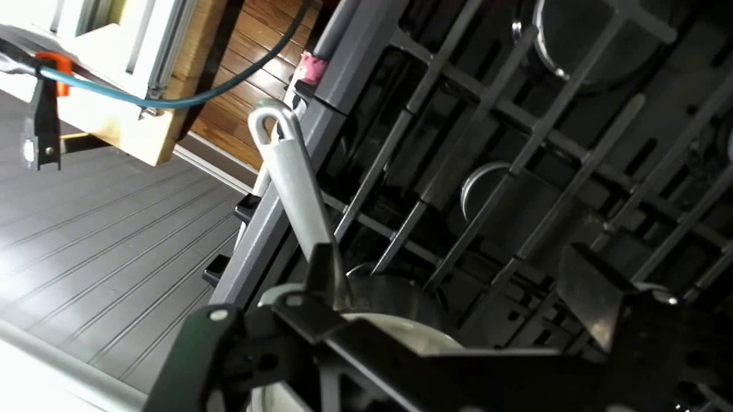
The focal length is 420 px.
Question: the camera and the point at (583, 289) less than 10 inches apart? (yes/no)
Answer: yes

Question: What's the front-to-back distance from the point at (698, 19) to the point at (153, 239), relative to the camera? Answer in a sentence.
Answer: The camera's distance to the point at (153, 239) is greater than its distance to the point at (698, 19) by 18 inches.

Question: From the camera, how far is the point at (519, 211)? Answer in a sentence.
Answer: Looking through the camera, the point at (519, 211) is about 15 inches away.

Question: please estimate depth for the point at (83, 375)
Answer in a sentence.
Answer: The camera is separated from the point at (83, 375) by 21 inches.

